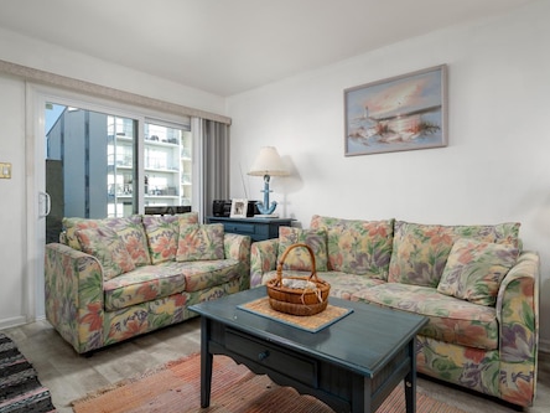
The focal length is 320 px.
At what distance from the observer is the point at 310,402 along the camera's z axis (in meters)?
1.64

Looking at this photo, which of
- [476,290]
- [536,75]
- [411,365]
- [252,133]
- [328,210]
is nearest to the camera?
[411,365]

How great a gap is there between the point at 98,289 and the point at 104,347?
1.55ft

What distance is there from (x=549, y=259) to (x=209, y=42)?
3148 millimetres

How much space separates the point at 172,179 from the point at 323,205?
6.34 ft

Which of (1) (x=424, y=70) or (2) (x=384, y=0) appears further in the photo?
(1) (x=424, y=70)

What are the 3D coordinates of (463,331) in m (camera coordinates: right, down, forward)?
(0.98, 0.64, 1.57)

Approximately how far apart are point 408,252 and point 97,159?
312 centimetres

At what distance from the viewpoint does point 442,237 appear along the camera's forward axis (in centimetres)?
221

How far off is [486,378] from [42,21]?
3819mm

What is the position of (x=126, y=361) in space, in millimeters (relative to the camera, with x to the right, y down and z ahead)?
(-930, 993, 2212)

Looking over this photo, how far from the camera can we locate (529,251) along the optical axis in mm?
2074

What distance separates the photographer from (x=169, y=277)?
2583mm

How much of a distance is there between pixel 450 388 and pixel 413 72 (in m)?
2.35

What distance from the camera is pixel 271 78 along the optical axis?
3662 mm

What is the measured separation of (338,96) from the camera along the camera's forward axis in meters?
3.17

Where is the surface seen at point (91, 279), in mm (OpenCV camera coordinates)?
(-1165, 468, 2238)

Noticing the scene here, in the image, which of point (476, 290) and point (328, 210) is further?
point (328, 210)

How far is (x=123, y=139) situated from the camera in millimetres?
3643

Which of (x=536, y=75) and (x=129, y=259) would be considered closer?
(x=536, y=75)

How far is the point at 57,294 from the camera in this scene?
8.40 ft

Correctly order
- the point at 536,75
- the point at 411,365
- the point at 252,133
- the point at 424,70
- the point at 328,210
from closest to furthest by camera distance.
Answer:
the point at 411,365
the point at 536,75
the point at 424,70
the point at 328,210
the point at 252,133

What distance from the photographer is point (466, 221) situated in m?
2.38
